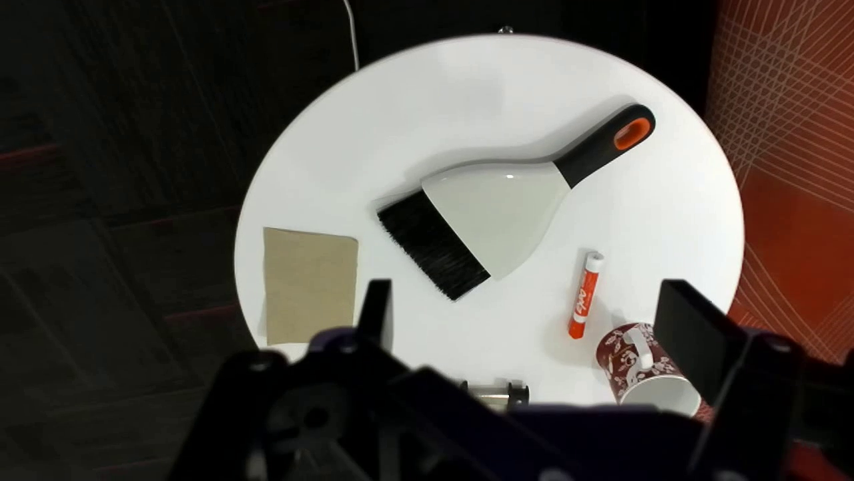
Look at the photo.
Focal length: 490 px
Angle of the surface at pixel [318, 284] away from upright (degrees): 89°
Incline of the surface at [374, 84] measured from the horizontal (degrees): 0°
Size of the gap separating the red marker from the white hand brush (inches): 2.8 in
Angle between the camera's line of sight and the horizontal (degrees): 59°
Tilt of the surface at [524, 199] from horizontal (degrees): 4°
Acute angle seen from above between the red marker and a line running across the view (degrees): 85°
